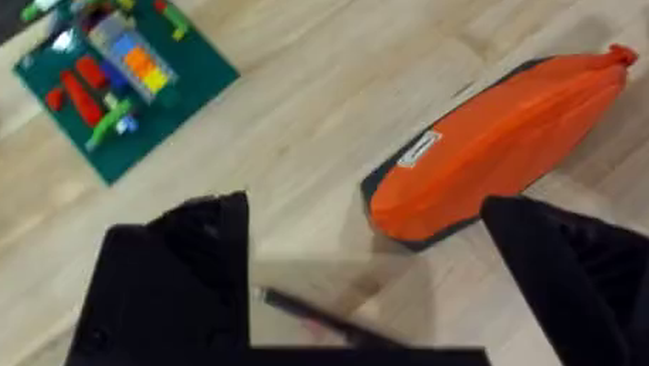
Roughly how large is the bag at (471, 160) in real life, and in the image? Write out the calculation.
Real size ≈ 23.4 cm
Opposite edges: (373, 226), (633, 52)
Size in the image = sqrt((633 - 373)^2 + (226 - 52)^2) = 313 px
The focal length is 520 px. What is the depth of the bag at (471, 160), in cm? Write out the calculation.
Depth = focal length * real size / size in the image = 520 * 23.4 / 313 = 38.9 cm
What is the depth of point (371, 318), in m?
0.429
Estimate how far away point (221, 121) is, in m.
0.483
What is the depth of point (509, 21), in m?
0.494
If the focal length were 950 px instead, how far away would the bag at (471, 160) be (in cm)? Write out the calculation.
Depth = focal length * real size / size in the image = 950 * 23.4 / 313 = 71.0 cm
